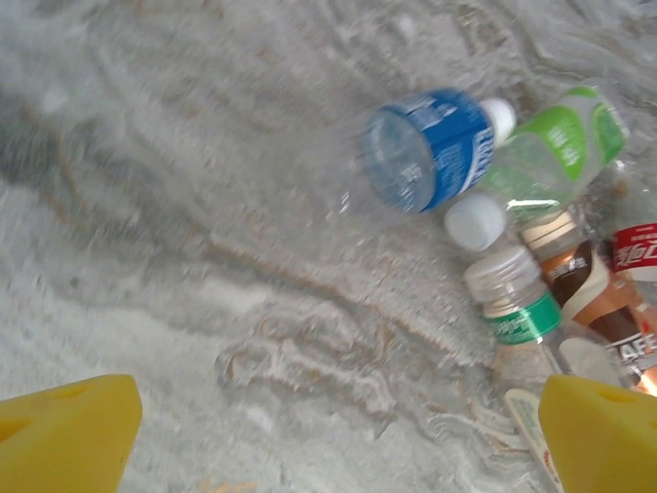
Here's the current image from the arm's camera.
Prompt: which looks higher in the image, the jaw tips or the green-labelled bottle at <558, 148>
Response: The green-labelled bottle at <558, 148> is higher in the image.

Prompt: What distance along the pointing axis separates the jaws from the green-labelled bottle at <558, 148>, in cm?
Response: The green-labelled bottle at <558, 148>: 17.8 centimetres.

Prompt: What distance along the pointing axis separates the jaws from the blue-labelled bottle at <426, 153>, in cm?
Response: The blue-labelled bottle at <426, 153>: 13.5 centimetres.

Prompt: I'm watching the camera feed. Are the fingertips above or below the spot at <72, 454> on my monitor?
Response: The fingertips appear above the spot at <72, 454> in the image.

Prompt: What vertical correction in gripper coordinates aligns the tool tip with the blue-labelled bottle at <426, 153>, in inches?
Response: It's 1.1 inches up.

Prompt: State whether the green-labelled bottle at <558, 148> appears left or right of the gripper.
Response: Right, that's it.

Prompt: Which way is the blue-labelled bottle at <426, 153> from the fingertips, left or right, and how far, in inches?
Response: From here, 1.7 inches to the right.

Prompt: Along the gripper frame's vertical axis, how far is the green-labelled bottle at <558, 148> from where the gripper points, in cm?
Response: It's 2.1 centimetres up in the gripper's frame.

